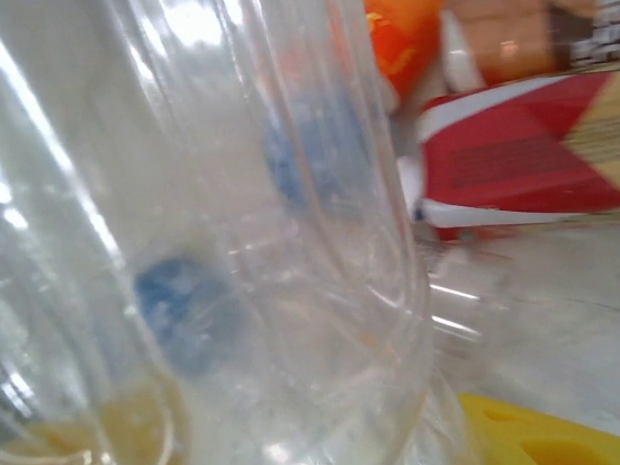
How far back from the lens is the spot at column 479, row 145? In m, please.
0.186 m or so.

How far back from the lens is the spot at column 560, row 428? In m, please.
0.070 m or so.

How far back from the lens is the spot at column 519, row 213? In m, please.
0.182 m or so.

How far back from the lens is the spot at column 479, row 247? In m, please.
0.222 m or so.

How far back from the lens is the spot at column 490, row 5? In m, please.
0.201 m or so.

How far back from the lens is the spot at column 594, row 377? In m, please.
0.199 m or so.

